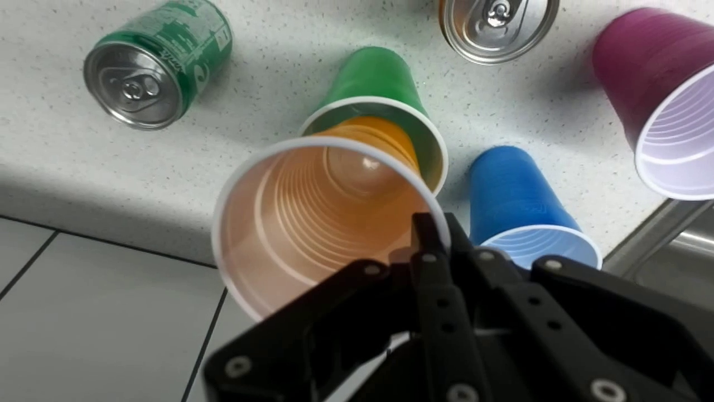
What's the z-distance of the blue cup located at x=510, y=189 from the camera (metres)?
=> 0.319 m.
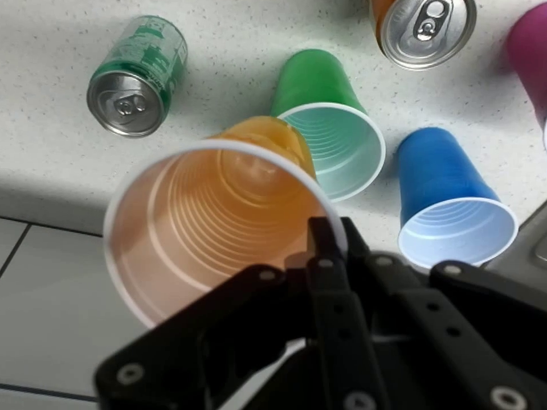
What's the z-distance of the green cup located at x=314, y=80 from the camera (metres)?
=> 0.308 m.
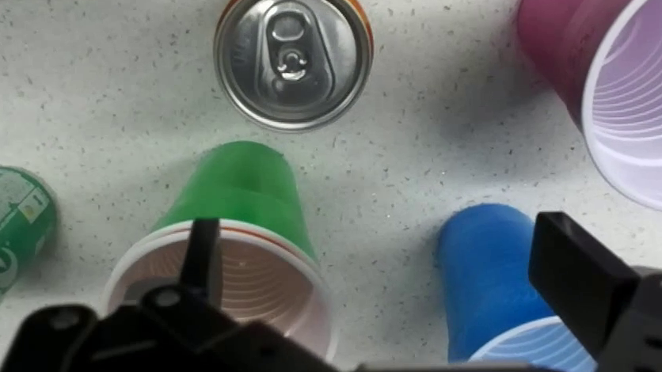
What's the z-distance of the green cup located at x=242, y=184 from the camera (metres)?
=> 0.252 m.
